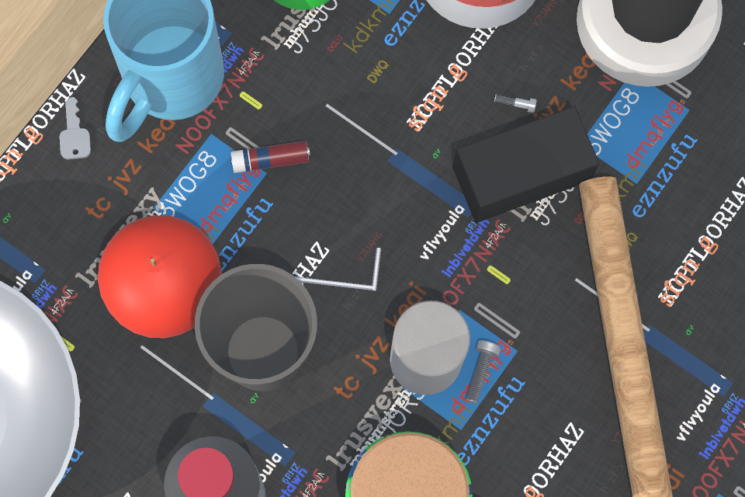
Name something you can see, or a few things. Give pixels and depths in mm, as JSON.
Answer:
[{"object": "battery", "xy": [270, 157], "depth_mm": 1141}, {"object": "mug", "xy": [161, 45], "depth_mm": 1168}]

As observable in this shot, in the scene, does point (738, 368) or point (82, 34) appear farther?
point (82, 34)

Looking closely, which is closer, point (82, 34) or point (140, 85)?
point (140, 85)

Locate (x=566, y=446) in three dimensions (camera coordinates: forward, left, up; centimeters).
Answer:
(111.5, -12.3, -12.6)

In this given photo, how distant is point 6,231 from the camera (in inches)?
44.92

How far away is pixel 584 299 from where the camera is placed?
44.77 inches

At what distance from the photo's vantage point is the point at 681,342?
1132 mm

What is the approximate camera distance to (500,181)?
111.0 centimetres

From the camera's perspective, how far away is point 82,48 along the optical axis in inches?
80.67

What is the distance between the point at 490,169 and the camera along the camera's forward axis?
3.647 feet

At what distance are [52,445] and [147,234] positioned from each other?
0.476 ft

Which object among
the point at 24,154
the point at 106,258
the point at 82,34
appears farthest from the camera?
the point at 82,34

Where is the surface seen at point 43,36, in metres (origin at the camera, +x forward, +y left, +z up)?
(2.052, 0.385, 0.249)

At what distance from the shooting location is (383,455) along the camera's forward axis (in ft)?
3.312

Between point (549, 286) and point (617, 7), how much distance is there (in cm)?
18.6

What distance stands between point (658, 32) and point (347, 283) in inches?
10.11

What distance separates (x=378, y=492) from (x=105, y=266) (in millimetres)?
224

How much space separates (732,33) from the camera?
3.874ft
